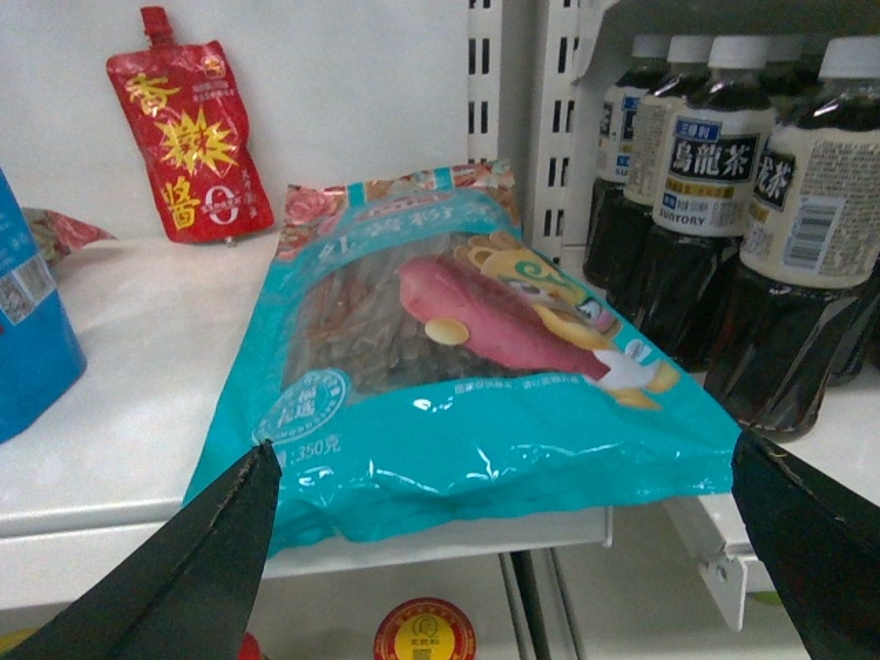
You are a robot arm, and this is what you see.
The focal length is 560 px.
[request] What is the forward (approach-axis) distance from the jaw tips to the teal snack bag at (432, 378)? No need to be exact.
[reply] 12 centimetres.
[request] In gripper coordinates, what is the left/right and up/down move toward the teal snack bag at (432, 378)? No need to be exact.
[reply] Left 2 centimetres, down 6 centimetres.
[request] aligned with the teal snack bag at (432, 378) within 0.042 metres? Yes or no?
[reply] No.
